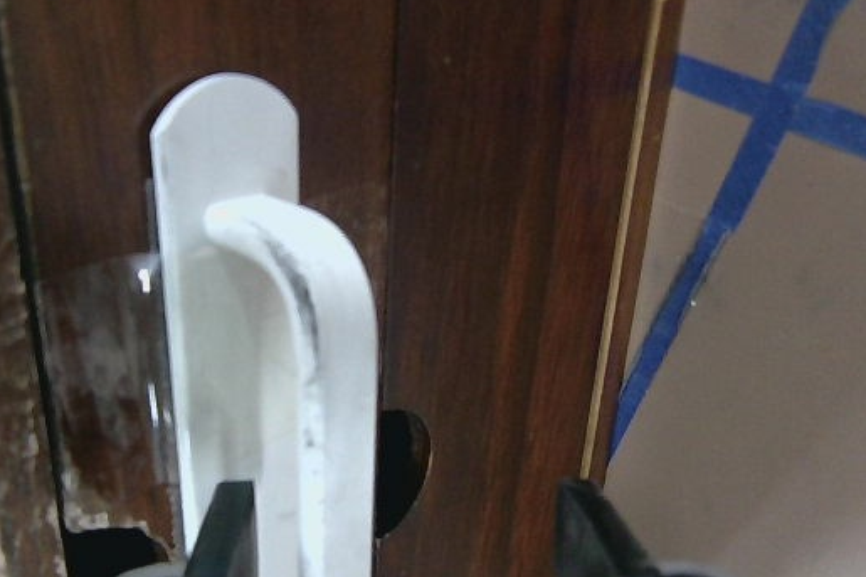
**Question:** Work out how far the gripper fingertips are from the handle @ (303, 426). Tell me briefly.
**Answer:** Distance from the fingertips to the handle @ (303, 426): 41 mm.

